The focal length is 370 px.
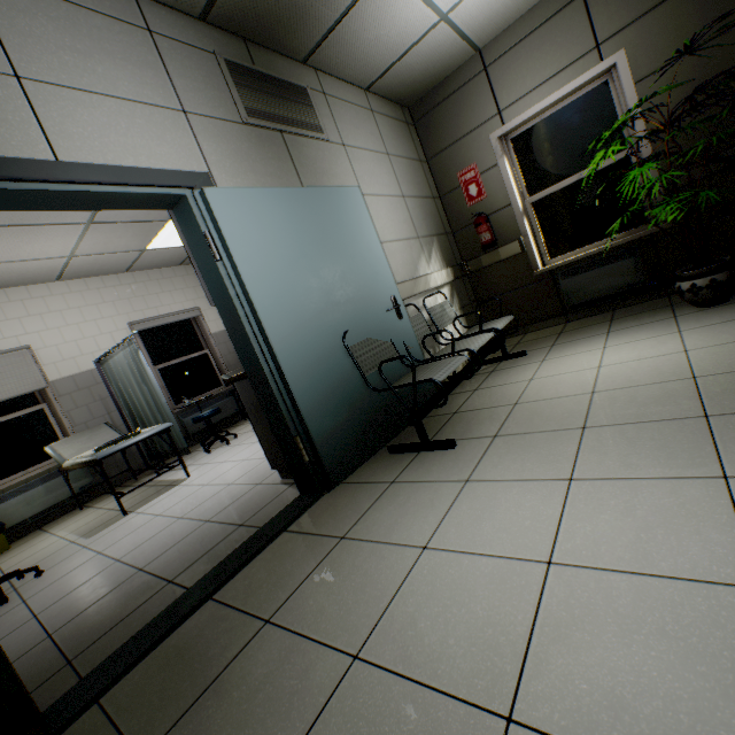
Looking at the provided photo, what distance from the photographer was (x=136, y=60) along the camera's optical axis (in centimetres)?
213

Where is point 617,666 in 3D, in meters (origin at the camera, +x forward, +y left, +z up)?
(0.88, -0.60, -0.72)

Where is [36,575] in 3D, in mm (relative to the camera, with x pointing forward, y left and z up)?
(3082, 2779, -1748)

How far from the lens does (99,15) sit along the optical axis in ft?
6.64

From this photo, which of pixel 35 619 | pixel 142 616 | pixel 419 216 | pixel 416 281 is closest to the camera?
pixel 142 616

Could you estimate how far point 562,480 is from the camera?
5.36 feet

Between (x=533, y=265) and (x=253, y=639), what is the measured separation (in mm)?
4644

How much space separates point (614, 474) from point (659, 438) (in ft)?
1.09

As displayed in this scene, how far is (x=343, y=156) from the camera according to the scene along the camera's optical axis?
3494 millimetres

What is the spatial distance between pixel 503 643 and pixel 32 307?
7.15m

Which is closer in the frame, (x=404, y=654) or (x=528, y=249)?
(x=404, y=654)

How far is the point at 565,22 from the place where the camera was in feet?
12.1

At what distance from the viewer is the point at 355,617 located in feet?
4.40

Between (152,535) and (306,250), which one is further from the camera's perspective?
(152,535)

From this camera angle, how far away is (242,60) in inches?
109

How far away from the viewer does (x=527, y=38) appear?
154 inches

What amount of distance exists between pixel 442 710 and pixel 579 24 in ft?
17.7

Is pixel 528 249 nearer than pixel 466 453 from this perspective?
No

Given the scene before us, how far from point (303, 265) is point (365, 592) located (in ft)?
6.60

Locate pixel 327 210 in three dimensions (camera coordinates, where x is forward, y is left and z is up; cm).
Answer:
(285, 31, 122)

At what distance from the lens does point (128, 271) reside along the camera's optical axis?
647 centimetres

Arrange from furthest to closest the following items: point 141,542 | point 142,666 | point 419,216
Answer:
point 419,216 → point 141,542 → point 142,666

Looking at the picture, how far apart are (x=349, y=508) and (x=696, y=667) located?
5.19 ft
